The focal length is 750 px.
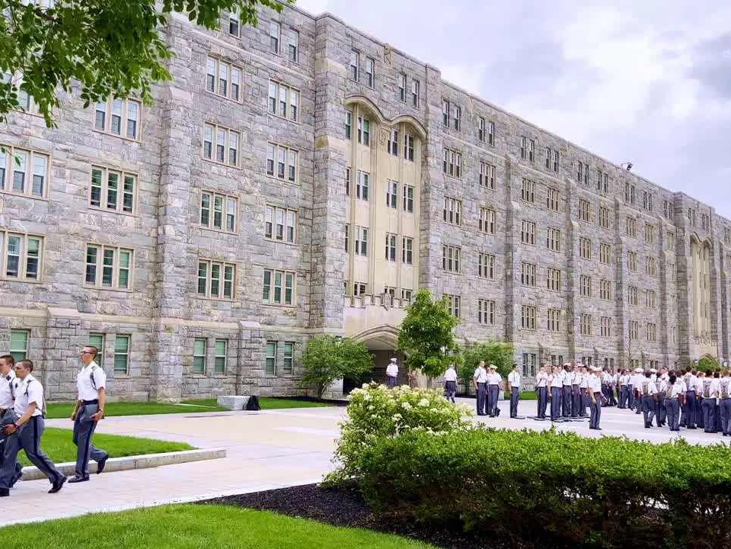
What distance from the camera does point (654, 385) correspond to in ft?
79.6

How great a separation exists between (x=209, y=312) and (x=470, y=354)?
15.9 meters

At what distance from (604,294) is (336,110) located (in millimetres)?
31123

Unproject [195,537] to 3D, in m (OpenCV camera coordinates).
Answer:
(-1.62, 2.50, 7.23)

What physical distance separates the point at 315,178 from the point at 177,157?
7.73 meters

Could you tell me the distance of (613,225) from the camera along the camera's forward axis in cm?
5975

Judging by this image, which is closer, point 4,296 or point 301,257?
point 4,296

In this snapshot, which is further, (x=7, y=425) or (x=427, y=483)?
(x=7, y=425)

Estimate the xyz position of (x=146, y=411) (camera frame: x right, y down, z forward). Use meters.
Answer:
(-7.22, 4.52, 25.19)

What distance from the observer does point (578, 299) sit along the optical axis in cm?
5417

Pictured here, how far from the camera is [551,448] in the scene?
786cm

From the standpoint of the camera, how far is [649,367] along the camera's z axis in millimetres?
62750

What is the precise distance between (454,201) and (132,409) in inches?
985

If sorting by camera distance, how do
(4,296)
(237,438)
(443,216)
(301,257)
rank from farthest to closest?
(443,216) > (301,257) > (4,296) > (237,438)

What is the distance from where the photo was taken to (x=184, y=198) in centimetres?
3029

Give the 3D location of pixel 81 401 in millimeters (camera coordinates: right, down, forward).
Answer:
(-4173, 1864, 11247)

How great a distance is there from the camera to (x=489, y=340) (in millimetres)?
42931

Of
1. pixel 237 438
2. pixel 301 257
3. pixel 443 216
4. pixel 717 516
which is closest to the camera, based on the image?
pixel 717 516

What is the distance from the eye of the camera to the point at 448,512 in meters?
7.74

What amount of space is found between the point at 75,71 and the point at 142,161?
22.3m

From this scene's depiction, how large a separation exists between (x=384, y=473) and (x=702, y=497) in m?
3.46

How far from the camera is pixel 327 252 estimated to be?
35.2 meters

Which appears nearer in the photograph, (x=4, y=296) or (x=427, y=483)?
(x=427, y=483)
